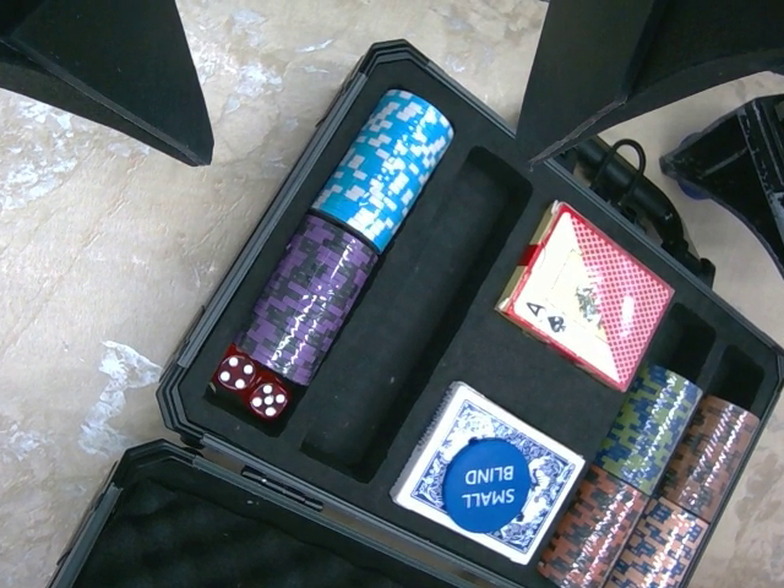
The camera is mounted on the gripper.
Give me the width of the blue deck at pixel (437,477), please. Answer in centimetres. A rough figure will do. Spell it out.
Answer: six centimetres
